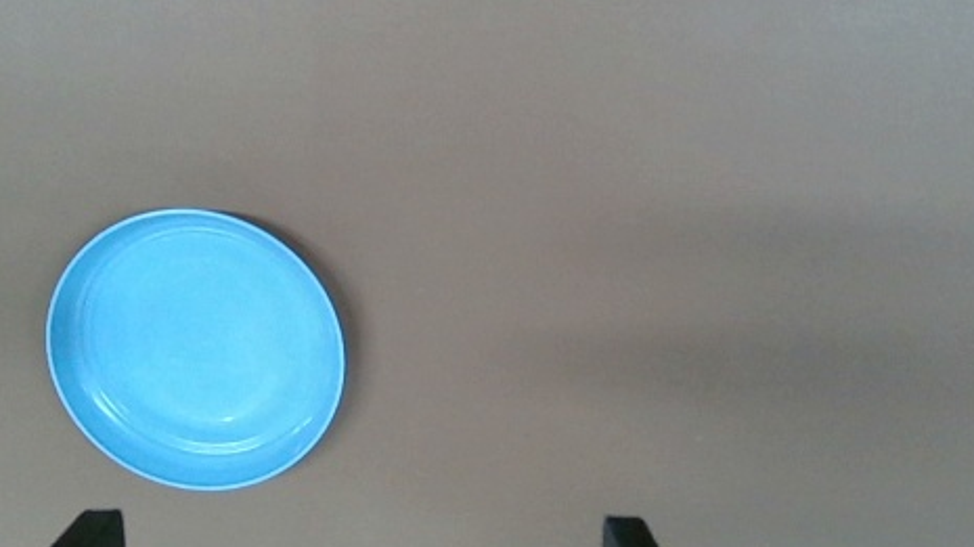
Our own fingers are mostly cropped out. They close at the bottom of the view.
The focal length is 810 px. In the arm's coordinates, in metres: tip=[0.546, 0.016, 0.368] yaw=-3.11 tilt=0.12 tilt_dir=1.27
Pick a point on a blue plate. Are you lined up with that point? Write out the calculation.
Blue plate: at (193, 332)
Where the gripper would land: (423, 197)
Error right in the picture ≈ -0.157 m
Error up in the picture ≈ -0.091 m
Picture right, in the arm's axes = (cos(yaw), sin(yaw)) = (cos(-3.11), sin(-3.11)) = (-1.000, -0.032)
Picture up, in the arm's axes = (-sin(yaw), cos(yaw)) = (0.032, -1.000)
Move = error right × picture right + error up × picture up = -0.157 × (-1.000, -0.032) + (-0.091) × (0.032, -1.000) = (0.154, 0.096) m
Goal = tip + move = (0.546, 0.016) + (0.154, 0.096) = (0.700, 0.112) m
Length of the move = √(0.154² + 0.096²) = 0.181 m
Lined up (within 0.02 m)? 0.181 ≥ 0.02, so no
